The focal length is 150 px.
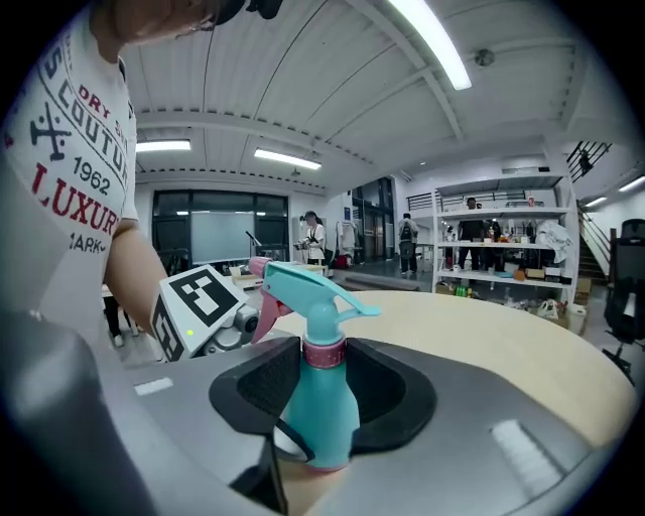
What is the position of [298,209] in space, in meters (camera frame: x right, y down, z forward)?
(-0.690, -1.548, 4.196)

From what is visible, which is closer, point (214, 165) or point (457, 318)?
point (457, 318)

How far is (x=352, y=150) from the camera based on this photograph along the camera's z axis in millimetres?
2519

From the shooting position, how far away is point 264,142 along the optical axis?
2149mm

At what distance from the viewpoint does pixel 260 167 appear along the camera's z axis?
2.974 meters

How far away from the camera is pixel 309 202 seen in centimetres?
436.3

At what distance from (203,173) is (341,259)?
14.266 ft

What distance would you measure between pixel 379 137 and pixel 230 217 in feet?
12.352

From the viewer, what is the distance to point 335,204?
4875 mm

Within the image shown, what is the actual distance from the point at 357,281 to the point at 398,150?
9.776ft

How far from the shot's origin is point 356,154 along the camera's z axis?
2640mm

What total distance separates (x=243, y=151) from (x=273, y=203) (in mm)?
1794

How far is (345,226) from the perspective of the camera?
4.807 m

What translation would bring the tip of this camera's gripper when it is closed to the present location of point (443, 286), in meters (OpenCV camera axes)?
(1.751, 0.286, 1.746)

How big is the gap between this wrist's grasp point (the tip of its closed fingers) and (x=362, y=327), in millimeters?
349

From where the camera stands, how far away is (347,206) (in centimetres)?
514.9

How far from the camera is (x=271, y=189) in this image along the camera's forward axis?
374.2 centimetres

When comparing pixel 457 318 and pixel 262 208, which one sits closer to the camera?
pixel 457 318

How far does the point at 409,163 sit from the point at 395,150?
1.242 feet

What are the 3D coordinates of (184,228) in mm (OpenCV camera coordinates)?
(-3330, -845, 2898)

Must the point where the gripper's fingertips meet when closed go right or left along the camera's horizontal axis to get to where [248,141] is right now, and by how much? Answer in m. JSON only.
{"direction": "left", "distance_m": 1.267}

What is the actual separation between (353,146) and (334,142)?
1.240ft

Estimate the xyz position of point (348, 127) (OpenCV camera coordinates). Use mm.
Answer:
(391, -2105, 1890)

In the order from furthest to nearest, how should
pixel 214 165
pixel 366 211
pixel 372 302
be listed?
1. pixel 366 211
2. pixel 214 165
3. pixel 372 302

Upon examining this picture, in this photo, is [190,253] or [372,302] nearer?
[372,302]

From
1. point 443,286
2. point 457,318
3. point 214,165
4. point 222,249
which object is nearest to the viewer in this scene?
point 457,318

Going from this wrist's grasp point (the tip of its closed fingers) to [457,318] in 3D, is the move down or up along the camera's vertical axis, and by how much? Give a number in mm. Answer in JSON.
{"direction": "down", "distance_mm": 118}
